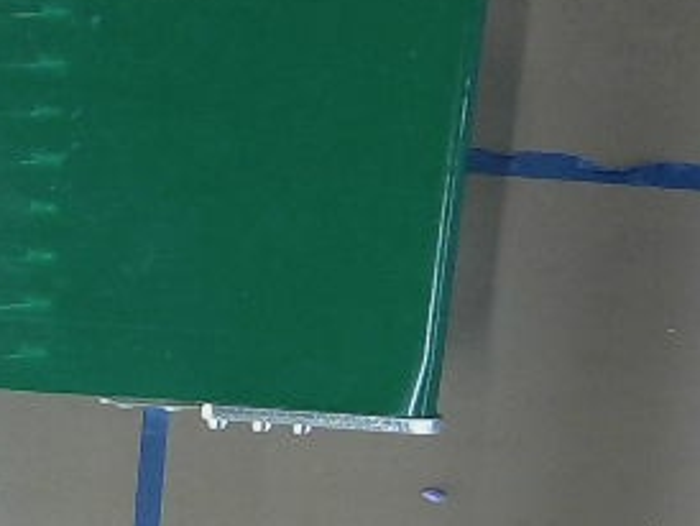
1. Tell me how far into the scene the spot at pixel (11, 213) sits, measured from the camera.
14.0 inches from the camera.
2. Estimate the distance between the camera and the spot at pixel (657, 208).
It's about 18.8 inches away.
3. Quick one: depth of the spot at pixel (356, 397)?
15.1 inches.
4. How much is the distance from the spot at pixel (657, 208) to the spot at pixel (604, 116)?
approx 1.6 inches
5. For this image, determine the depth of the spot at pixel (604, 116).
Maybe 18.4 inches.
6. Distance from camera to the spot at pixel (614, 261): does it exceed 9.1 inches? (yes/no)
Yes.
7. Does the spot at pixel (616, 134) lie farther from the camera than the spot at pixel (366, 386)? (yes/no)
Yes.
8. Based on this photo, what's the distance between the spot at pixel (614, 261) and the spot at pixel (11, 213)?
Roughly 9.3 inches.
